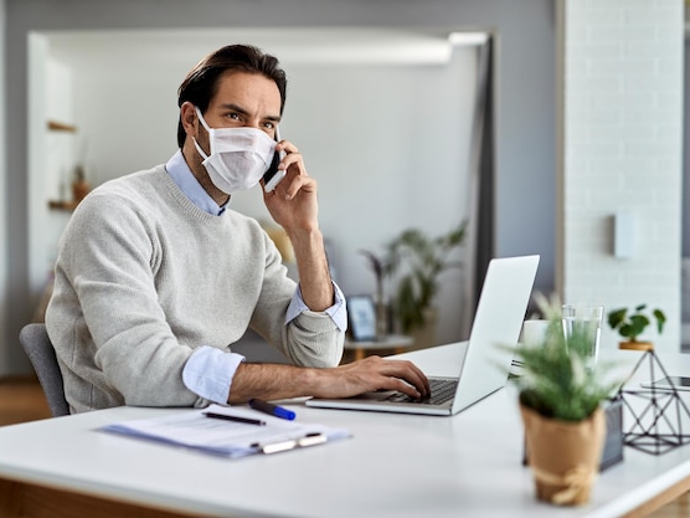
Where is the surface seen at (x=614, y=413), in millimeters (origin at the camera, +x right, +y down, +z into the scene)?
(280, 160, 1058)

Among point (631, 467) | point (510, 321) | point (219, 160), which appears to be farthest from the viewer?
point (219, 160)

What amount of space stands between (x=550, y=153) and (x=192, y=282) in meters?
5.32

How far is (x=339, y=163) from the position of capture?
920 centimetres

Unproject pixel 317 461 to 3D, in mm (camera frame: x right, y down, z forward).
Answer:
(-29, 213, 1079)

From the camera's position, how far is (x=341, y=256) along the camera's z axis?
361 inches

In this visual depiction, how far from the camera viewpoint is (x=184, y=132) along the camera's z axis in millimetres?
2025

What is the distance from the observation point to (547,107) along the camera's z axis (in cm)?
670

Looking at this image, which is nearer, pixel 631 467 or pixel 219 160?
pixel 631 467

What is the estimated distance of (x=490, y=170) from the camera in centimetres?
773

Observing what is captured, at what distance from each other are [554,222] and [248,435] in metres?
5.84

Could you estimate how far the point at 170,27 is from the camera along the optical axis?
679 cm

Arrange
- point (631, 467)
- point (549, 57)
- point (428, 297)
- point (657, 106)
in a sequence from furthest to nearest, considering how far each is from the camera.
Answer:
1. point (428, 297)
2. point (549, 57)
3. point (657, 106)
4. point (631, 467)

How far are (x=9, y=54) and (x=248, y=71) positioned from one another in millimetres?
5664

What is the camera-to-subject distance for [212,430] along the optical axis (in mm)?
1205

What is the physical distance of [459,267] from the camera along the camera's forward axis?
29.6 ft

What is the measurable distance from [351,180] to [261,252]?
23.9ft

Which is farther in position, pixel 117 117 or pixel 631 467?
pixel 117 117

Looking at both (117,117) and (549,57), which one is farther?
(117,117)

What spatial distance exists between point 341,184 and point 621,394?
25.7 feet

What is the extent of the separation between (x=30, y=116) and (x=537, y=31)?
3.49 m

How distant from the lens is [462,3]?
22.2 feet

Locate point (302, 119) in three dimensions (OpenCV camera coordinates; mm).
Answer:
(-384, -1247, 9177)
